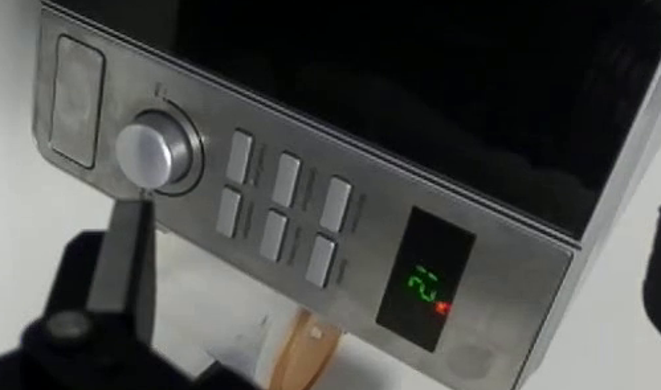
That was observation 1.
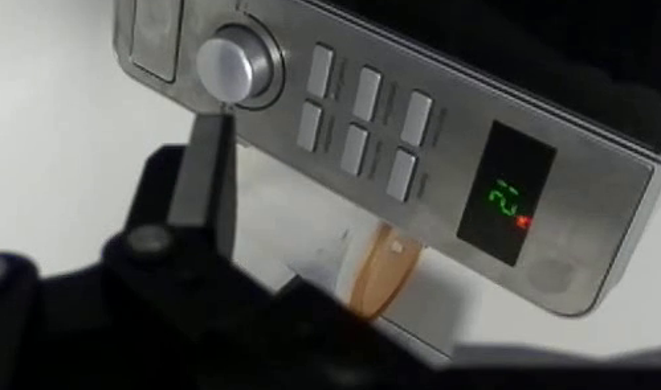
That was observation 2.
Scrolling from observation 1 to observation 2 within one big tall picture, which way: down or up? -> Down.
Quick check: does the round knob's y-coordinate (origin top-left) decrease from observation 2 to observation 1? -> No.
